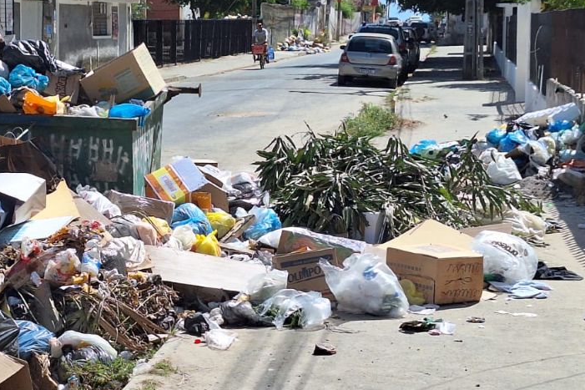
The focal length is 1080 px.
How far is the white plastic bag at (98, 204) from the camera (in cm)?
844.5
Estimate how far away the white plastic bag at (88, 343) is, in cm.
633.2
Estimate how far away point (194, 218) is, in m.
8.992
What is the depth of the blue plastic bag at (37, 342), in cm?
614.5
